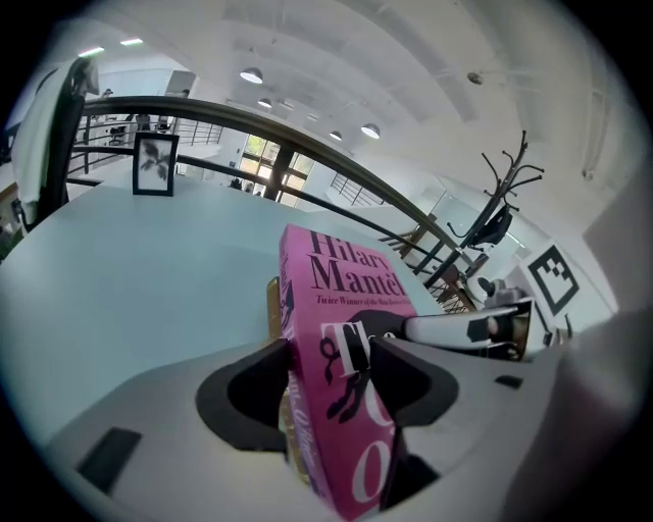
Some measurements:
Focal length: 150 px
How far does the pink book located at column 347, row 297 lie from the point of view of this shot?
0.138 m.
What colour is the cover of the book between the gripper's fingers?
The book's cover is pink.
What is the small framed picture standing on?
A pale, smooth tabletop
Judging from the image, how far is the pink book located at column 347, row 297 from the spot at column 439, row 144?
4.592 m.
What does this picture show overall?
A wide-angle view shows a gripper's dark fingers around a Hilary Mantel book, with a framed picture, a railing and a coat rack beyond it in a bright indoor space.
